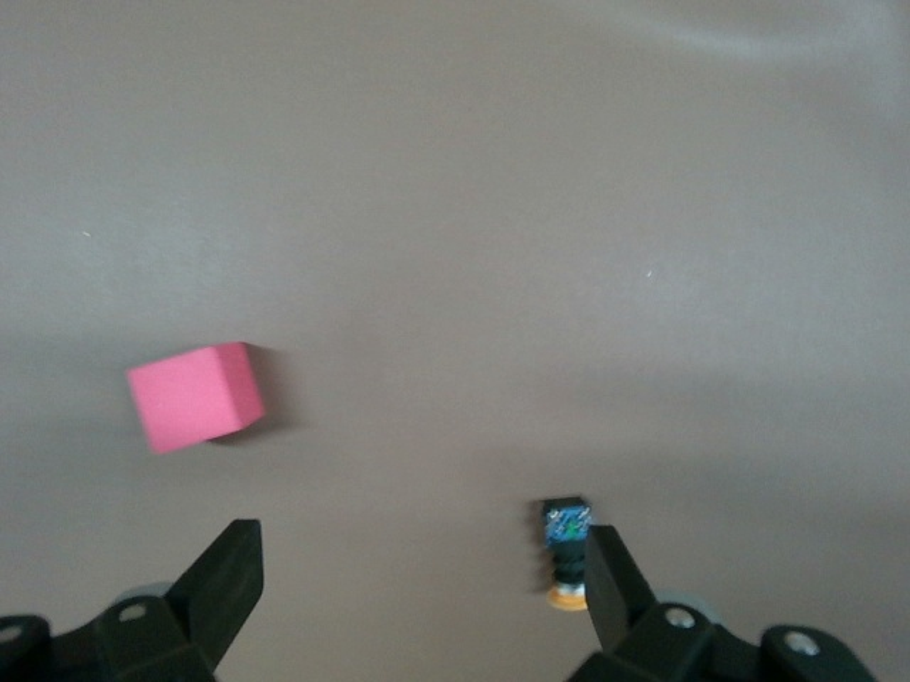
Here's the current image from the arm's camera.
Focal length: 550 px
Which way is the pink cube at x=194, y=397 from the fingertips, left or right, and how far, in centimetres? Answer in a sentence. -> Taken left-right from the claw, the pink cube at x=194, y=397 is located 16.4 cm to the left.
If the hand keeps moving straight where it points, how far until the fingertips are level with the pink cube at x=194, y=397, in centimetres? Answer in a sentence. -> Along the tool axis, the pink cube at x=194, y=397 sits beyond the tool tip by 19.7 cm.
